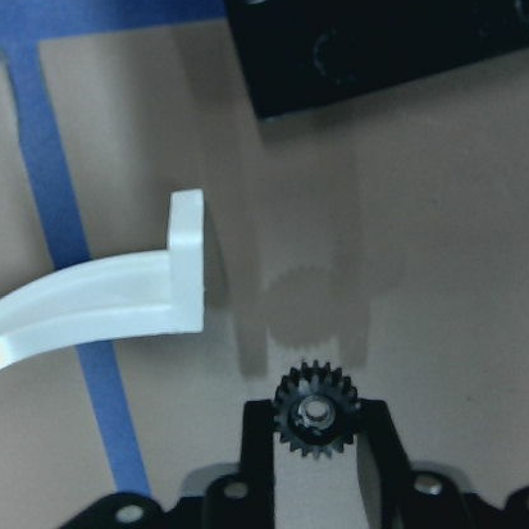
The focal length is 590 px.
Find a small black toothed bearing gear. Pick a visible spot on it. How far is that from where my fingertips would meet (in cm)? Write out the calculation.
Where the fingertips would meet: pixel (314, 437), depth: about 16.0 cm
Small black toothed bearing gear: pixel (318, 400), depth: about 15.0 cm
Ahead = object depth - fingertip depth = 15.0 - 16.0 = -1.0 cm
Right of the fingertips: about 0.0 cm
Down from the fingertips: about -1.3 cm
Total distance = sqrt(ahead^2 + right^2 + down^2) = sqrt((-1.0)^2 + 0.0^2 + (-1.3)^2) = 1.6 cm
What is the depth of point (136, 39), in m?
0.14
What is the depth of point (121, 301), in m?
0.14
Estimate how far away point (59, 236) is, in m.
0.15
